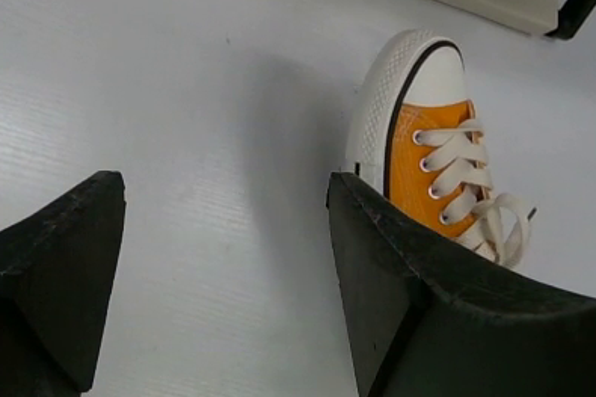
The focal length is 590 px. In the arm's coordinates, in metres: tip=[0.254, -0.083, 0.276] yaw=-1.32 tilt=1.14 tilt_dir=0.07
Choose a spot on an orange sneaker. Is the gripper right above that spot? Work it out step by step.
Orange sneaker: at (417, 148)
Spot straight below the gripper: (91, 222)
Error right in the image ~ 0.163 m
Error up in the image ~ 0.038 m
Image right, in the arm's axes = (cos(yaw), sin(yaw)) = (cos(-1.32), sin(-1.32)) = (0.248, -0.969)
Image up, in the arm's axes = (-sin(yaw), cos(yaw)) = (0.969, 0.248)
Move = error right * image right + error up * image up = 0.163 * (0.248, -0.969) + 0.038 * (0.969, 0.248) = (0.077, -0.149) m
Goal = tip + move = (0.254, -0.083) + (0.077, -0.149) = (0.331, -0.232) m
Length of the move = sqrt(0.077**2 + (-0.149)**2) = 0.168 m
Lined up (within 0.02 m)? 0.168 >= 0.02, so no
